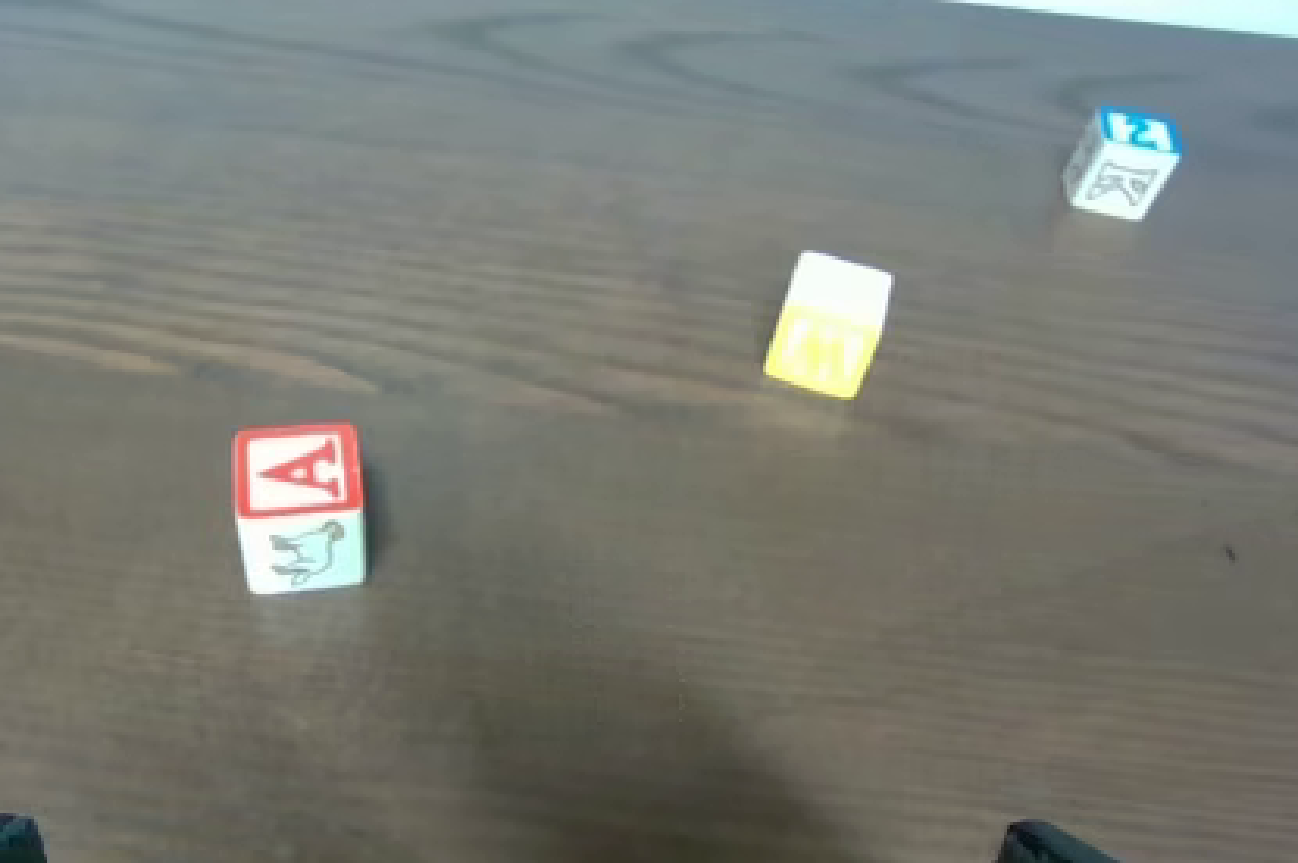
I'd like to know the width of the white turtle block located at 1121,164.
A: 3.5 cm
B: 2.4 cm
A
